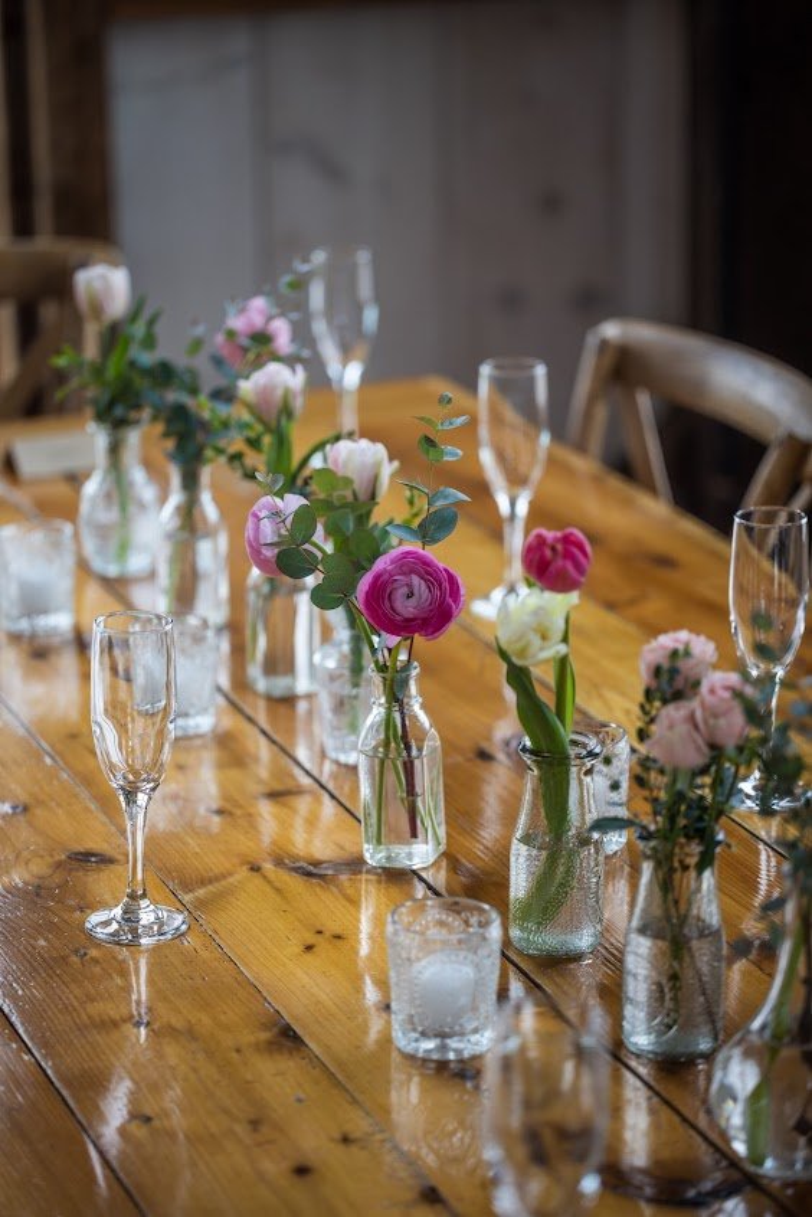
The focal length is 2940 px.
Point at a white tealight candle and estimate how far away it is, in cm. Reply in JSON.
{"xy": [444, 993], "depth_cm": 150.4}
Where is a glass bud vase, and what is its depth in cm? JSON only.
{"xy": [557, 853], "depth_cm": 160.1}
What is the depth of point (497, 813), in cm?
181.7
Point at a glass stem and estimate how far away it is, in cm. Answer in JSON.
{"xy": [136, 850], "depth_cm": 165.0}
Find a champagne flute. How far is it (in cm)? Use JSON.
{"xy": [134, 753], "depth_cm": 161.9}
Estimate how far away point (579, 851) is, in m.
1.60
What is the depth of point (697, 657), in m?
1.47
